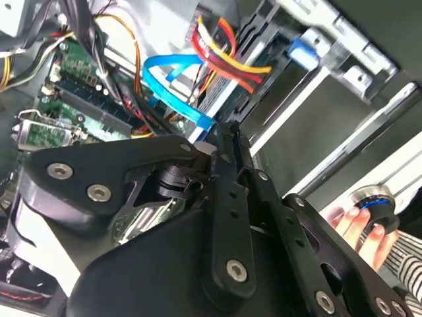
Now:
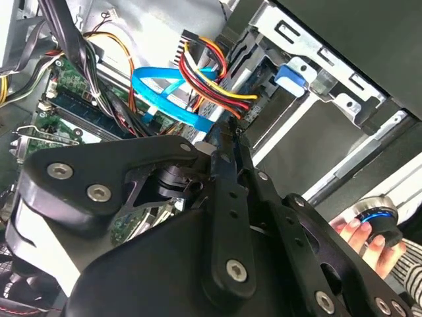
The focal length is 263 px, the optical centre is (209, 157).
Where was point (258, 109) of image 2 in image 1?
[271, 83]
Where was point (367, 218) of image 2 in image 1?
[366, 206]
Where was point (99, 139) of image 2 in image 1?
[102, 125]
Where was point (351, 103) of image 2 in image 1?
[361, 77]
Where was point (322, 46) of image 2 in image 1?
[338, 16]
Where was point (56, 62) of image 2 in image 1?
[60, 45]
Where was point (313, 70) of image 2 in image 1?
[326, 44]
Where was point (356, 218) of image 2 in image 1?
[355, 206]
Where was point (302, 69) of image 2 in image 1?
[315, 41]
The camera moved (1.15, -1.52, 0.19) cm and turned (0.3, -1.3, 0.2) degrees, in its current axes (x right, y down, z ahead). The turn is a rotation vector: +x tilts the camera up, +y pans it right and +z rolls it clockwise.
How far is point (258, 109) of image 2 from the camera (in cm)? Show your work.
Same point in image 1: (271, 83)
Lens distortion: small
Without the rotation = (271, 83) rotated by (-0.3, 1.3, -0.2) degrees = (277, 84)
Shift in y = 84 - 109 = -25 px
Pixels from centre = 84 - 157 = -73 px
Depth = (focal length * move down - pixels from centre * move ahead) / shift = (263 * (-1.52) - (-73) * 0.19) / (-25) = (-399.76 - (-13.87)) / (-25) = -385.89 / (-25) = 15.4 cm
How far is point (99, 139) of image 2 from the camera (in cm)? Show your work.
Same point in image 1: (102, 125)
Lens distortion: small
Without the rotation = (102, 125) rotated by (-0.3, 1.3, -0.2) degrees = (109, 127)
Shift in y = 127 - 139 = -12 px
Pixels from centre = 127 - 157 = -30 px
Depth = (focal length * move down - pixels from centre * move ahead) / shift = (263 * (-1.52) - (-30) * 0.19) / (-12) = (-399.76 - (-5.7)) / (-12) = -394.06 / (-12) = 32.8 cm
